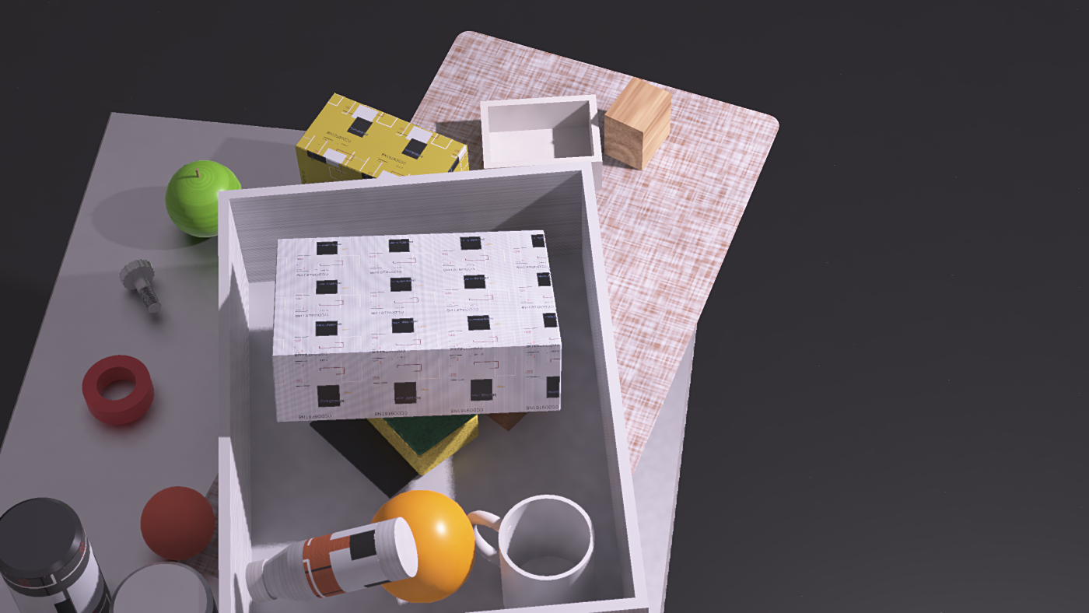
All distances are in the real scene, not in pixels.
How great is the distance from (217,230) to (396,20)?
1161mm

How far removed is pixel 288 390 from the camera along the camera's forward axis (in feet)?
5.041

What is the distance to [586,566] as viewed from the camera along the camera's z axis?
1.530 m

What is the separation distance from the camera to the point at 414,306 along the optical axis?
1574 millimetres

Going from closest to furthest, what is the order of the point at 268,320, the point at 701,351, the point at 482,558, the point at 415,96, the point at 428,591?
the point at 428,591 → the point at 482,558 → the point at 268,320 → the point at 701,351 → the point at 415,96

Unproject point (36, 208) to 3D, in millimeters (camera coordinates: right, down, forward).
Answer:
(-656, -127, 2727)

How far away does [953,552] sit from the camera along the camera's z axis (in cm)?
242.0

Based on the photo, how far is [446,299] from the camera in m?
1.582

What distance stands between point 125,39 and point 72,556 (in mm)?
1503

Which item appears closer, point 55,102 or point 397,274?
point 397,274

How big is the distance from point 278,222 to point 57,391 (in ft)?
0.752

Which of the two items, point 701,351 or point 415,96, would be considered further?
point 415,96

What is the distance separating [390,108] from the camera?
9.223 feet

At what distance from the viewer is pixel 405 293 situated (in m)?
1.588

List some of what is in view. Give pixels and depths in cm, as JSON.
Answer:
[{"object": "block", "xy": [637, 123], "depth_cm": 180.9}]

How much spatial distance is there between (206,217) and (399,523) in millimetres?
407

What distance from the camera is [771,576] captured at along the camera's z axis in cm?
240.7

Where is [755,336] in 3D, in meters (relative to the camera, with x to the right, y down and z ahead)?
(0.259, 0.037, 2.593)
